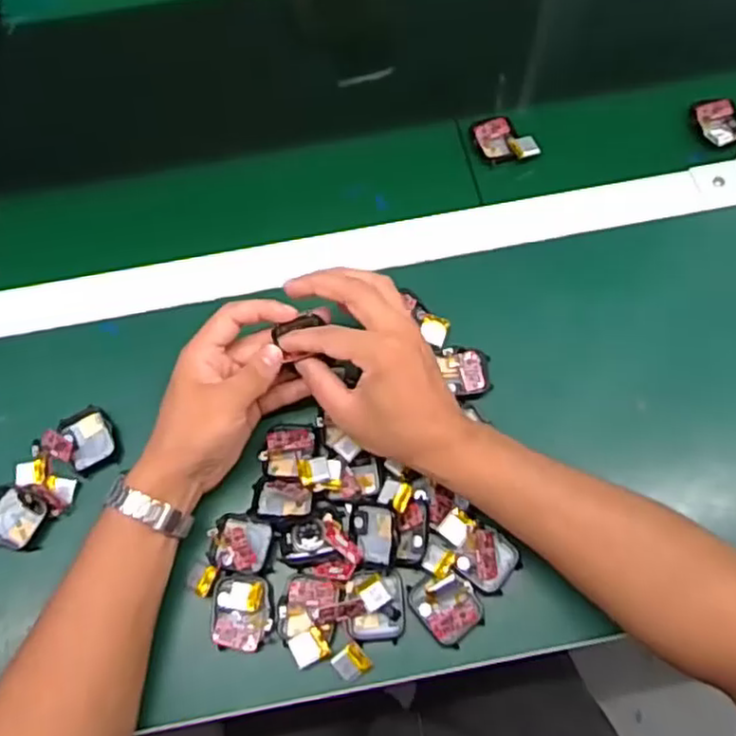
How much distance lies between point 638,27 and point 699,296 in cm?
68.8

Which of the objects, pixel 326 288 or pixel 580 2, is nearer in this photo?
pixel 326 288

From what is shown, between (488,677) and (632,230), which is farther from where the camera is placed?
(488,677)

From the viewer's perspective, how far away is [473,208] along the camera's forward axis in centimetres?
57.4

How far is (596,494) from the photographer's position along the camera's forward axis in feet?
1.37

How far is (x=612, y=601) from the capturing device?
0.41 meters

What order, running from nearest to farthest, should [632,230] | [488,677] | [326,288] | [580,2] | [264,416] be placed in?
[326,288] → [264,416] → [632,230] → [488,677] → [580,2]

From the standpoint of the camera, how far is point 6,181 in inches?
42.55

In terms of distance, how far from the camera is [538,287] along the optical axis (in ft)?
1.76

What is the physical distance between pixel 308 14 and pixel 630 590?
1.11m

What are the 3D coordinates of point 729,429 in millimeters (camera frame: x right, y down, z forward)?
(257, 43, 489)

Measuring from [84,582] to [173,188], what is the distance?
1.099 ft

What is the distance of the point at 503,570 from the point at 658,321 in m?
0.22

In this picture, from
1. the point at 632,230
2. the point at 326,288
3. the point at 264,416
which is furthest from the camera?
the point at 632,230

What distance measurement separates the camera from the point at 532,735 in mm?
582

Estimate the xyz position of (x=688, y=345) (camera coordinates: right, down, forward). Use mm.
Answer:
(238, -17, 512)

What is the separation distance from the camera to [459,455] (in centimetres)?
42.6

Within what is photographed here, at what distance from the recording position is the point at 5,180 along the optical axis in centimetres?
108.0

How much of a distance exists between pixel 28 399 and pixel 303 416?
21.0 cm

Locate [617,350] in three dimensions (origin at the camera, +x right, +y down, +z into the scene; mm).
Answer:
(187, -13, 515)

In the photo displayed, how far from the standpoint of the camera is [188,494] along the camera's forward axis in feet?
1.46

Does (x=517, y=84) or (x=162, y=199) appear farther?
(x=517, y=84)

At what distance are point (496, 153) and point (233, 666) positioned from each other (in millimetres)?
442
